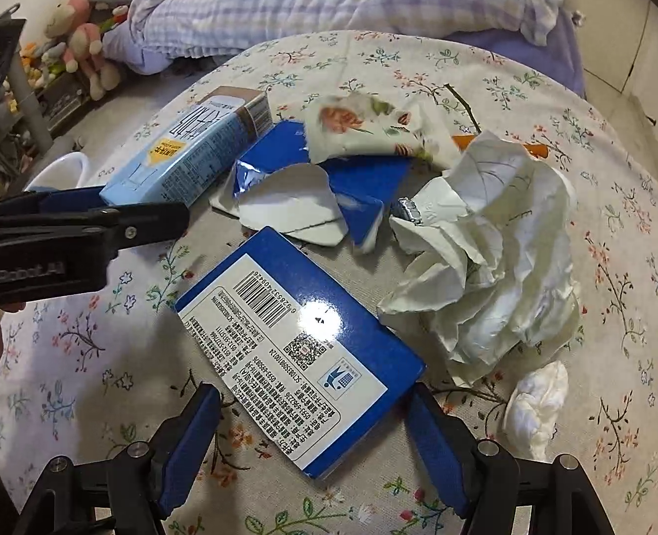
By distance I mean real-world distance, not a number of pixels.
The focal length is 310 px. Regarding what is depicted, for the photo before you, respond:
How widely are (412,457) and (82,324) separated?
0.647ft

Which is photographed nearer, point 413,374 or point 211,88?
point 413,374

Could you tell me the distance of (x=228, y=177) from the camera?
0.182m

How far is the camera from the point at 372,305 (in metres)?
0.135

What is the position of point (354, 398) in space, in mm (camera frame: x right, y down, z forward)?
(9, 42, 92)

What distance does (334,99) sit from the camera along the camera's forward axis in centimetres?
16.4

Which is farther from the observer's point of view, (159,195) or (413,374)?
(159,195)

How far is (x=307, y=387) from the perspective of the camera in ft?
0.312

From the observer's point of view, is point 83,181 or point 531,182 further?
point 83,181

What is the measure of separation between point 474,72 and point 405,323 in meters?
0.265

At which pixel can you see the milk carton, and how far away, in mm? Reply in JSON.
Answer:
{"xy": [193, 152], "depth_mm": 153}

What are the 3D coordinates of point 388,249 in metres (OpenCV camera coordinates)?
(0.029, -0.009, 0.149)

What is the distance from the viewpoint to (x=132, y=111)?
0.956 m

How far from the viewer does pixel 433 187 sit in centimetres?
12.9

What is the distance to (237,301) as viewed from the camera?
0.375ft

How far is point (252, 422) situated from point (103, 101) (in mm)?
1876

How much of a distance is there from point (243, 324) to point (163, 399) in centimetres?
6.2

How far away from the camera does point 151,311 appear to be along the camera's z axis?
0.142m
